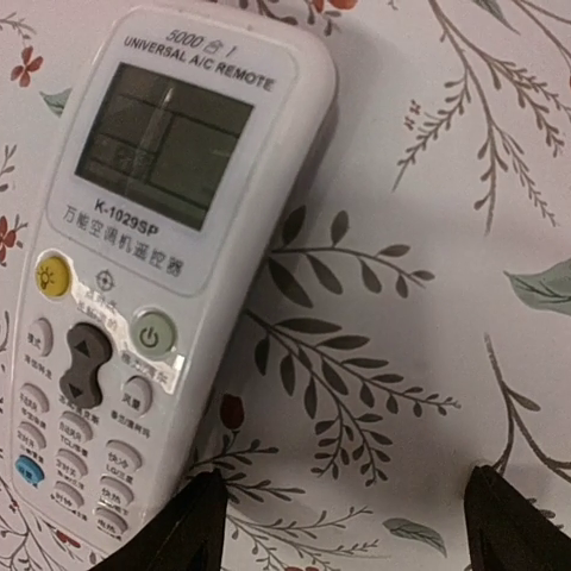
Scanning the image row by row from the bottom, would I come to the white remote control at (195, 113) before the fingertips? no
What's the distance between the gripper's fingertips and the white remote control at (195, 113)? 9.1cm
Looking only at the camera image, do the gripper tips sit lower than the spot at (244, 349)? yes
